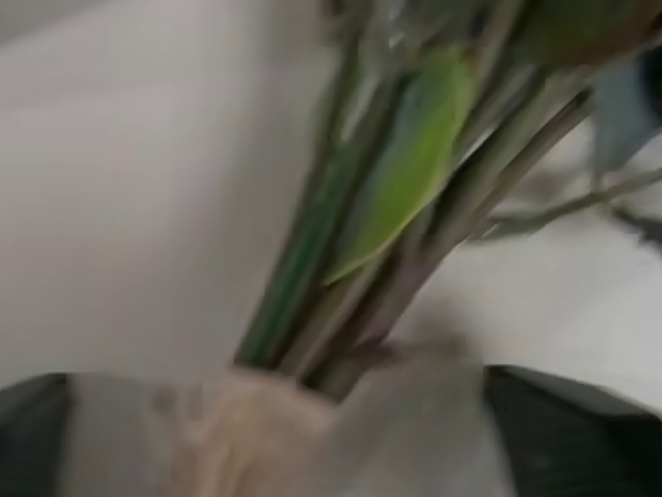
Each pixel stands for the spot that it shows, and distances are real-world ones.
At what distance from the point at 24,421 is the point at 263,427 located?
0.090ft

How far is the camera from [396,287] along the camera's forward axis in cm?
10.2

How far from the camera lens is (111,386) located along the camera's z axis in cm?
10.4

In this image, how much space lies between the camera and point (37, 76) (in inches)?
4.82

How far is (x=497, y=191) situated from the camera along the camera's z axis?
0.361ft

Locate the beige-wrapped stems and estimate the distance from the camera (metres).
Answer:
(197,488), 0.085 metres

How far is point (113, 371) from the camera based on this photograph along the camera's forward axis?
105 mm

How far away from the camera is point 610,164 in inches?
4.59

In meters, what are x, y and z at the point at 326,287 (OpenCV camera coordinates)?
(-0.001, 0.005, 0.097)

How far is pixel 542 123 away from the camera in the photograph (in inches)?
4.20

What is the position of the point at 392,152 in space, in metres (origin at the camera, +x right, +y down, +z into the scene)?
(0.007, -0.012, 0.098)

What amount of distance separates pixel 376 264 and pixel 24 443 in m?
0.05

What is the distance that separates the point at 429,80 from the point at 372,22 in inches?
0.44

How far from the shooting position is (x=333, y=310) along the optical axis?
0.315 ft

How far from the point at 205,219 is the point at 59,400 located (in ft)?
0.13
